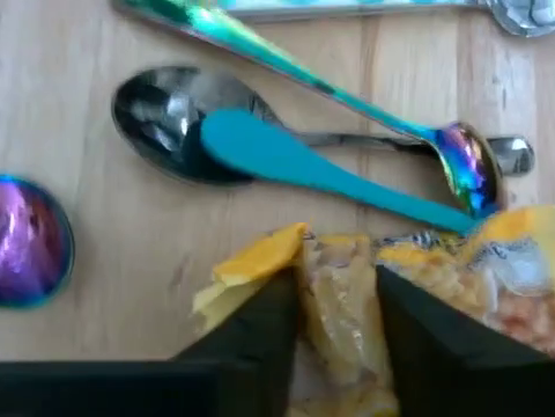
**Can you tell if the teal spoon near <315, 163> is more than 10 in away from the camera?**
No

**how far between the dark metal spoon near <170, 121> and the teal spoon near <315, 163>
(in inches)**
Approximately 1.9 in

**What's the z-distance of the yellow snack packet near <517, 284> from the camera? (in inches)**
Approximately 4.4 in

